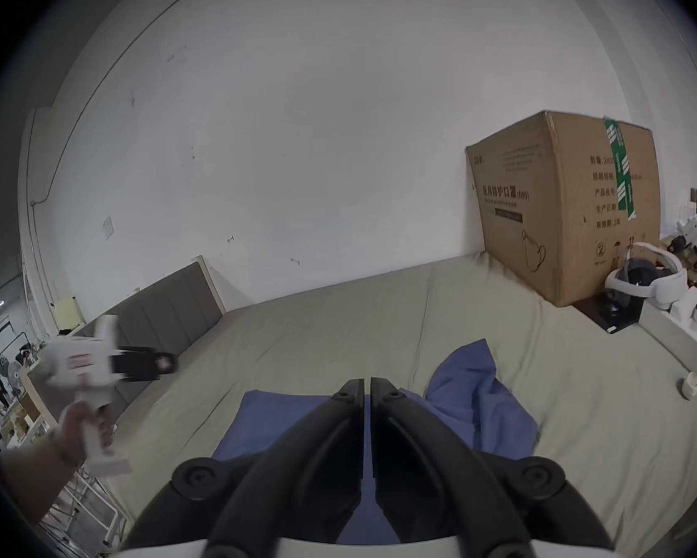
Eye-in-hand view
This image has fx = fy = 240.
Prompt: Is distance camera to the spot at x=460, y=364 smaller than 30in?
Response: Yep.

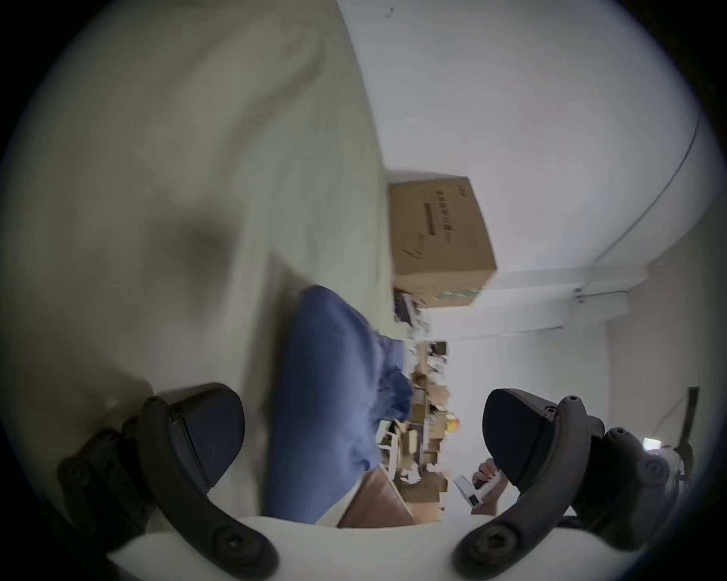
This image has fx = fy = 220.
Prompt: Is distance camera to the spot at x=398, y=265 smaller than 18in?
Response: Nope.

